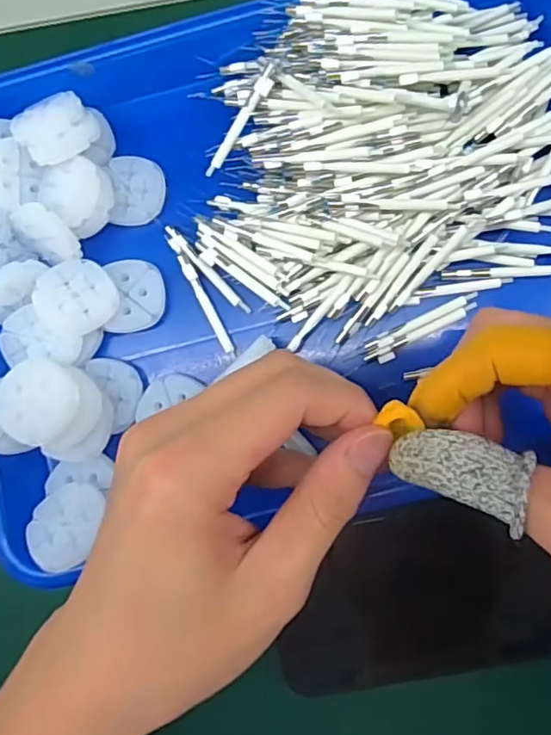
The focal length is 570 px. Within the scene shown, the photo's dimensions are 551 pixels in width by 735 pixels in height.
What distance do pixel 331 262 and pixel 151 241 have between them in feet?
0.306

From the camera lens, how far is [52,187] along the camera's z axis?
0.919 feet

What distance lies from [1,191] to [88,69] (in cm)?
7.2

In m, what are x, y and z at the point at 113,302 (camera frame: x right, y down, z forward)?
(-0.074, -0.033, 0.279)

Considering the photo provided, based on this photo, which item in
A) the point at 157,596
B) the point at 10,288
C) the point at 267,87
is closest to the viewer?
the point at 157,596

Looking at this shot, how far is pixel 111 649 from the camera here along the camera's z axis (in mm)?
186

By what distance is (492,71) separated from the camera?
0.238 metres

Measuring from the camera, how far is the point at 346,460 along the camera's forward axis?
187 mm

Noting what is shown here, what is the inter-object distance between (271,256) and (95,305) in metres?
0.084

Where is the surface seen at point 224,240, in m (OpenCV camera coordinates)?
(-0.023, -0.062, 0.273)

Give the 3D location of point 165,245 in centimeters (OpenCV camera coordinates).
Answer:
(-5.3, -6.2, 28.8)

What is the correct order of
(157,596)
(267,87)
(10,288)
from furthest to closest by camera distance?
1. (10,288)
2. (267,87)
3. (157,596)

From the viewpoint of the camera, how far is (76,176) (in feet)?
0.899

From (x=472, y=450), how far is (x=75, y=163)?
0.719 ft

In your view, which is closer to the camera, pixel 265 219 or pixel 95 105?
pixel 265 219

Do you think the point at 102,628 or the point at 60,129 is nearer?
the point at 102,628

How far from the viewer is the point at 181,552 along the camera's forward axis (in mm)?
174

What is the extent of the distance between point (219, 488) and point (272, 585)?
4.1 centimetres

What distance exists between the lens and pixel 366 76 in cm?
23.9

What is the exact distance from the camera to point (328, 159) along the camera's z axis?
9.54 inches

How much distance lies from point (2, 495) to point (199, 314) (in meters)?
0.118

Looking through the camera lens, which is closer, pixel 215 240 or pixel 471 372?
pixel 471 372

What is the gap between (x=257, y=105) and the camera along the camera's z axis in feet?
0.838
